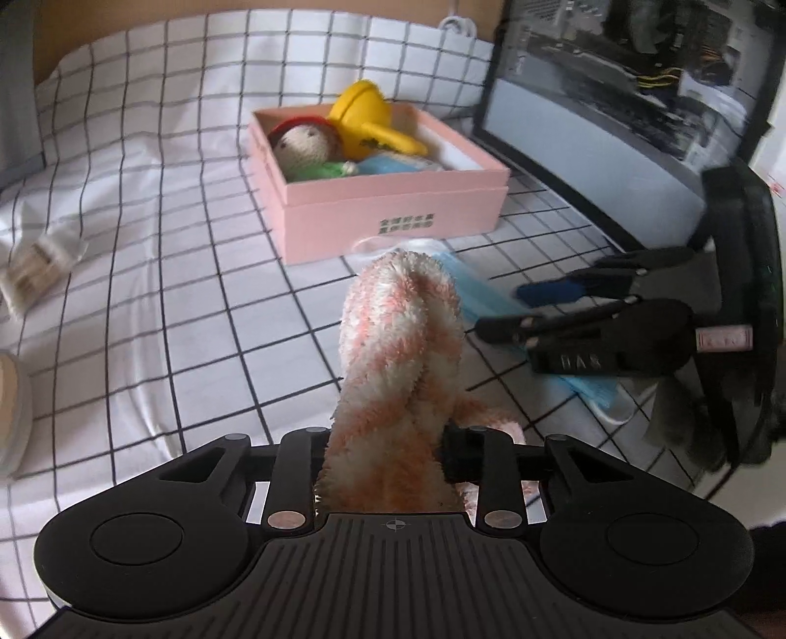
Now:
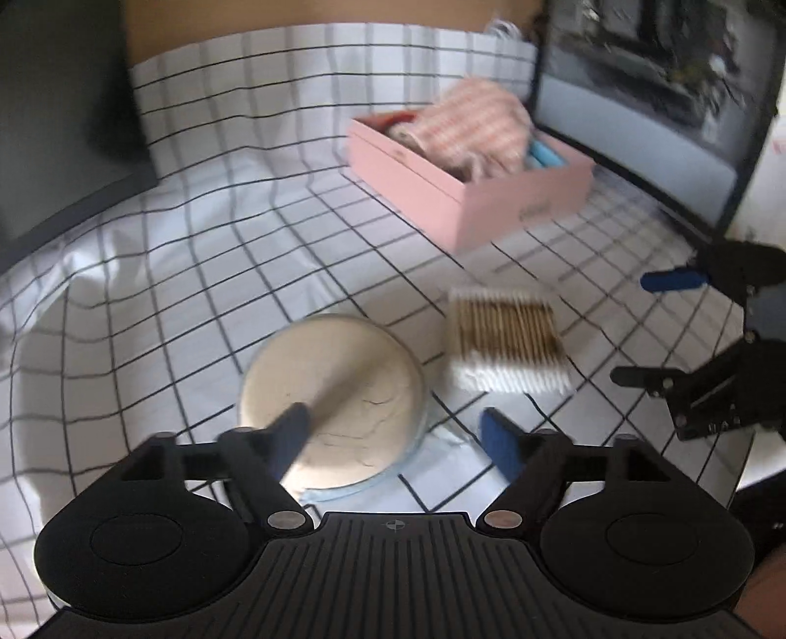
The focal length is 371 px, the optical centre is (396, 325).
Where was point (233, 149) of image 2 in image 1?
[130, 135]
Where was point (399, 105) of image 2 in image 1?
[313, 97]
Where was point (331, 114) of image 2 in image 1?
[238, 103]
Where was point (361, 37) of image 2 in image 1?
[282, 24]
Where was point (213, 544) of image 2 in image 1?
on the gripper
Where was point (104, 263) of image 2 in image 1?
[13, 231]
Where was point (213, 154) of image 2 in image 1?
[115, 139]
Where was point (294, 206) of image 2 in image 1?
[179, 194]
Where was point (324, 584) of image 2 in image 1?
on the gripper
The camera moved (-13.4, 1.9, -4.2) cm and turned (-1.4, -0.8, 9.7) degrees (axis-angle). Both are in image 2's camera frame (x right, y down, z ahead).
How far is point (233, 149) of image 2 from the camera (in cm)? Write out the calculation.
Same point in image 1: (130, 135)
Lens distortion: too large to triangulate
Depth by eye ≈ 30.8 cm
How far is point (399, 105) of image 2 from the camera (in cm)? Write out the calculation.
Same point in image 1: (313, 97)
Lens distortion: too large to triangulate
Depth by eye ≈ 39.0 cm
